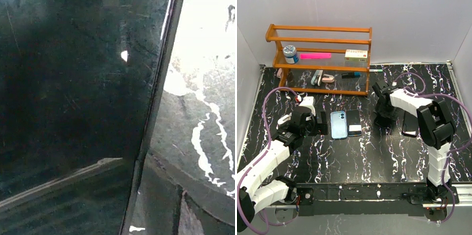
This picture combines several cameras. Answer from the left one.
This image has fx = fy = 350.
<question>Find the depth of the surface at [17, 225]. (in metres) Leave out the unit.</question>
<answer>0.146</answer>
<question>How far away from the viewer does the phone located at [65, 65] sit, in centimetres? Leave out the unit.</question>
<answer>12.0</answer>
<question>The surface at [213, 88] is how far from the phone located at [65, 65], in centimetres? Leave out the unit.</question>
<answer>6.0</answer>
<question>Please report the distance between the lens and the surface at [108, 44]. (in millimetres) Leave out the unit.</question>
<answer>119</answer>
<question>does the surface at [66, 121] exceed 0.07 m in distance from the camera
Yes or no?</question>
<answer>Yes.</answer>
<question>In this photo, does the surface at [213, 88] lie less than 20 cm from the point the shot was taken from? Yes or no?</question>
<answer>Yes.</answer>
